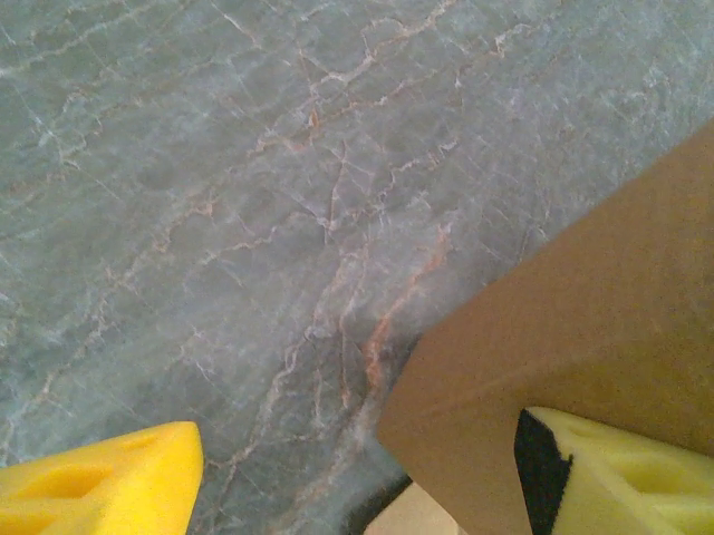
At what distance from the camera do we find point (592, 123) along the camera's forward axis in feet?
0.932

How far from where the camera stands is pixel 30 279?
0.502ft

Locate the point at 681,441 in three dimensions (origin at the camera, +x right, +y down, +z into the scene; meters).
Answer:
(0.055, 0.029, 0.072)

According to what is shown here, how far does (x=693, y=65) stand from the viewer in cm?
34.7

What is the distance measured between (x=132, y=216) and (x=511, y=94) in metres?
0.222

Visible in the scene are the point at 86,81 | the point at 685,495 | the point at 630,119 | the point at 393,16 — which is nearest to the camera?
the point at 685,495

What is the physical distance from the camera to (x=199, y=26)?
7.98 inches

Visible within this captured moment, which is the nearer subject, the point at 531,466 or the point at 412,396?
the point at 531,466

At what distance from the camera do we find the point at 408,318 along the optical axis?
200mm

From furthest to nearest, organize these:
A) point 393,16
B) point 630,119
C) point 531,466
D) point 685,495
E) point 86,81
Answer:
1. point 630,119
2. point 393,16
3. point 86,81
4. point 531,466
5. point 685,495

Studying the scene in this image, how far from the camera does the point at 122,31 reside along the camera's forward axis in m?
0.189

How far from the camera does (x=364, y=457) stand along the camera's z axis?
0.581 ft

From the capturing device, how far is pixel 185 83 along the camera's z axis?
0.193 m

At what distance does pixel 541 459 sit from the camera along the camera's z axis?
0.082 metres

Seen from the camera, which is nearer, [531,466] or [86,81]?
[531,466]

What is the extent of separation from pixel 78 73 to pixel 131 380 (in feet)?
0.415

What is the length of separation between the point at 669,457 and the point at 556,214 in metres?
0.203

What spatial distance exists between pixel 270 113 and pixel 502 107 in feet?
0.460

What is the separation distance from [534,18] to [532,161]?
113 millimetres

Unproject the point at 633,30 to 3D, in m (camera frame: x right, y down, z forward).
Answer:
(0.214, -0.181, 0.330)

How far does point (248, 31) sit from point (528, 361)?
0.199 meters

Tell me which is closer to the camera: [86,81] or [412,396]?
[412,396]

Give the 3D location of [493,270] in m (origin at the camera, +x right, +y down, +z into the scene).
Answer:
(0.073, 0.001, 0.224)
